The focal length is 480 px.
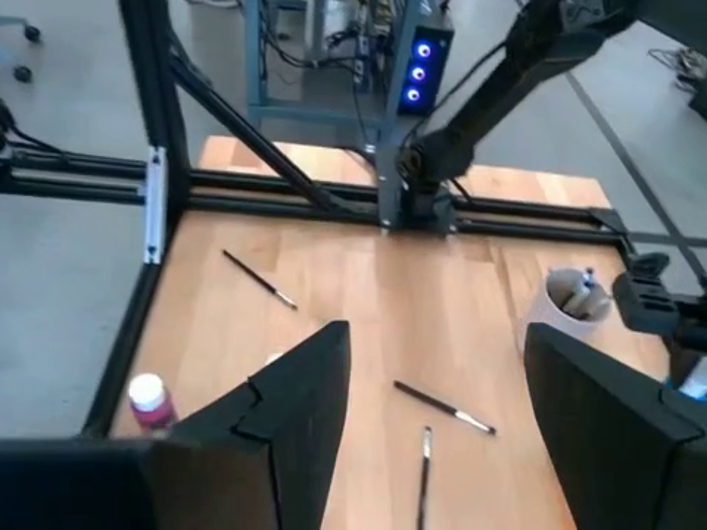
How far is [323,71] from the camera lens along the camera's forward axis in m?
2.23

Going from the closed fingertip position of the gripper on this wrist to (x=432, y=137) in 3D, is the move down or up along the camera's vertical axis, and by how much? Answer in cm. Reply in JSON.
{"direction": "up", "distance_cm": 19.2}

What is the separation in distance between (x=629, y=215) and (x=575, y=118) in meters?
0.89

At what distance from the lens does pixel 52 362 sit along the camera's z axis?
143.3 centimetres

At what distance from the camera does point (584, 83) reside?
318.4 centimetres

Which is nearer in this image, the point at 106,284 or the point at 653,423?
the point at 653,423

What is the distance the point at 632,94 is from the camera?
3.17 meters

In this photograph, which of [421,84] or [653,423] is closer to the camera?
[653,423]

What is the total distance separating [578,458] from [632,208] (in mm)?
2625

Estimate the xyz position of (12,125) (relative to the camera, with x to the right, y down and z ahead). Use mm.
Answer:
(-463, -191, 693)

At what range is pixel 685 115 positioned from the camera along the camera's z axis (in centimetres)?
308.8

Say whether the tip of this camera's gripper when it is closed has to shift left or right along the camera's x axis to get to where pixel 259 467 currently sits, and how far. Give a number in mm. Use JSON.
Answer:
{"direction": "left", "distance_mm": 31}

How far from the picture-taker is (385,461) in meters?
0.52

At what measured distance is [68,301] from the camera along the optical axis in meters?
1.57

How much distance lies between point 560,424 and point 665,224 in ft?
8.63

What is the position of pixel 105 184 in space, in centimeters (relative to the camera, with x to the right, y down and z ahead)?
(-35.7, -11.7, 72.6)

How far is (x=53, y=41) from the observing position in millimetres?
2546

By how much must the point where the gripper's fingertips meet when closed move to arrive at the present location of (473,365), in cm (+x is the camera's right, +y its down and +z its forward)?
(13.6, 11.3, 50.0)

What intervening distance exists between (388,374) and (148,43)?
0.47 metres

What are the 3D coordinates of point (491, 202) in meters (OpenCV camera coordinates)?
(0.239, -0.109, 0.807)

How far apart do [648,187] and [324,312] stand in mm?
2470

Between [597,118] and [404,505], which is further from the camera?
[597,118]

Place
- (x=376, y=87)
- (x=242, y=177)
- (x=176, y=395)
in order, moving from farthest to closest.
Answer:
(x=376, y=87)
(x=242, y=177)
(x=176, y=395)

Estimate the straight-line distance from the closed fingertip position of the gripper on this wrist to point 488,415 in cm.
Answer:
50.5

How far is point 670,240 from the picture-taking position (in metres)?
2.15

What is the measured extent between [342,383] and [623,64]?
4.33 m

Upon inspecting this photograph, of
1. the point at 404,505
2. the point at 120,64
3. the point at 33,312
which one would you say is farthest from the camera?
the point at 120,64
